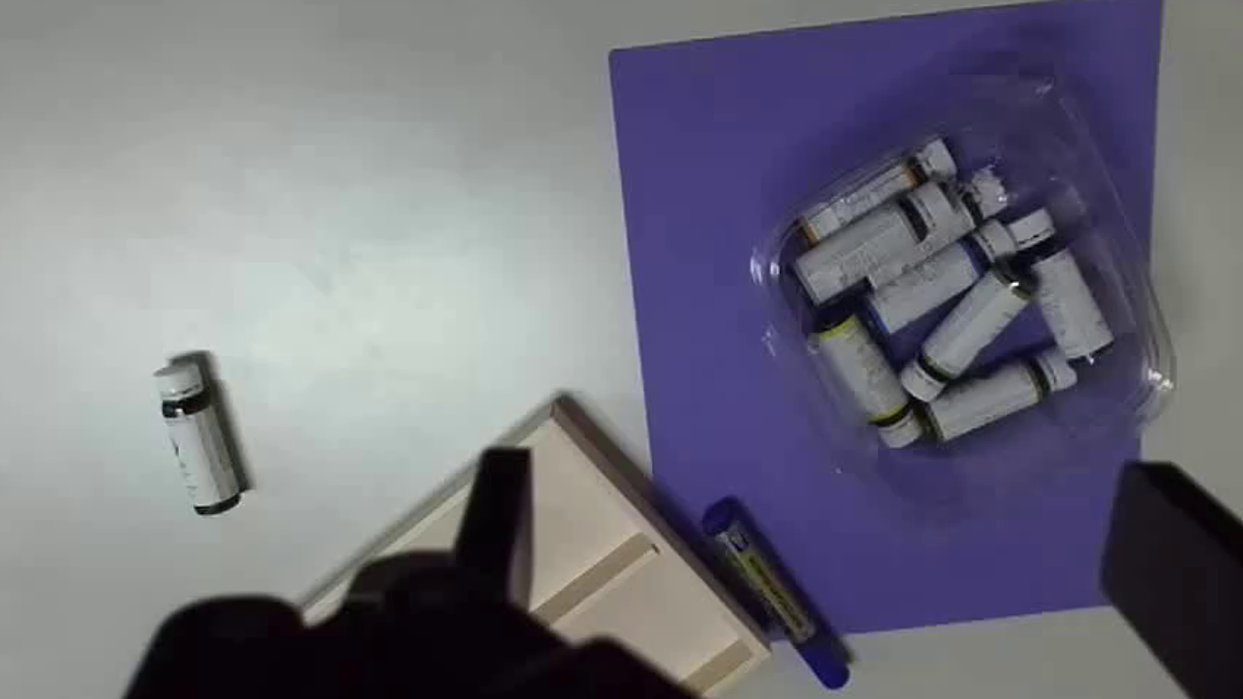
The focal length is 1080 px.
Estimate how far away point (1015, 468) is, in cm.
57.2
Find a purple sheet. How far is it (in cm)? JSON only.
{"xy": [708, 178], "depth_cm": 52.7}
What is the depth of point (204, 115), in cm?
51.4
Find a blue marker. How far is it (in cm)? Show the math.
Position in the image: (774, 589)
Opposite edges: (713, 506), (846, 679)
Apparent size = sqrt((846 - 713)^2 + (679 - 506)^2) = 218 px
True size: about 12.6 cm
Depth = focal length * true size / apparent size = 1080 * 12.6 / 218 = 62.4 cm
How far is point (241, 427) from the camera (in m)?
0.57
